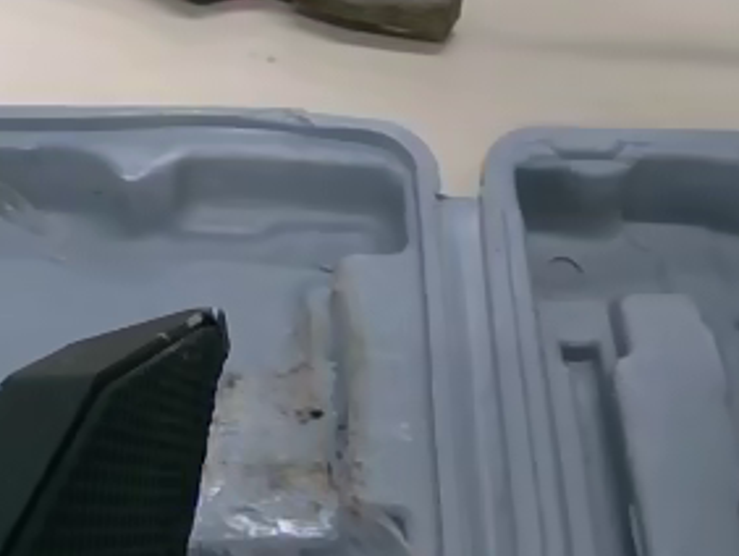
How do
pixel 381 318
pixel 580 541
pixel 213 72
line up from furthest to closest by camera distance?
pixel 213 72 > pixel 381 318 > pixel 580 541

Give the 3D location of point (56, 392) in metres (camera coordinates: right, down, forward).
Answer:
(-0.022, 0.008, 0.076)

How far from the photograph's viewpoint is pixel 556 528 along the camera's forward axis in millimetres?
159

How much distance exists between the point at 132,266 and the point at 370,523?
6.9 cm

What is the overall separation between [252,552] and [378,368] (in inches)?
1.49

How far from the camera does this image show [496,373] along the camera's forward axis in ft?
0.586

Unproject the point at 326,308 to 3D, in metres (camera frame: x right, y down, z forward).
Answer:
(-0.008, 0.005, 0.193)

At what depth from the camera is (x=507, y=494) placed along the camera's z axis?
6.50 inches

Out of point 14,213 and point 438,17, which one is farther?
point 438,17

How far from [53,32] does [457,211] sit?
0.116 meters

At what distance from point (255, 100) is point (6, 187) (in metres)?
0.060

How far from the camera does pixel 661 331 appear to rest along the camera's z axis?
0.185 meters

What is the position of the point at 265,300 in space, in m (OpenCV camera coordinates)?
(-0.019, 0.004, 0.194)

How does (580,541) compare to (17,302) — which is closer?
(580,541)

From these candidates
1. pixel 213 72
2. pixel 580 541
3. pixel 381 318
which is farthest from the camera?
pixel 213 72

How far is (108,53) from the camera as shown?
0.253 m

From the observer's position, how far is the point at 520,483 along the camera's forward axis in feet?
0.539

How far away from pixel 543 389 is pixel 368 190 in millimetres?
58

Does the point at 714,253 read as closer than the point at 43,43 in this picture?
Yes

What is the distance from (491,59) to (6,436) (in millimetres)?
199

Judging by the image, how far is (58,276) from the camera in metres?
0.197

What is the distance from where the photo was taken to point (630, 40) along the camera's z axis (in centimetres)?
25.7

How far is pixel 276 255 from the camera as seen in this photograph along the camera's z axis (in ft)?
0.660
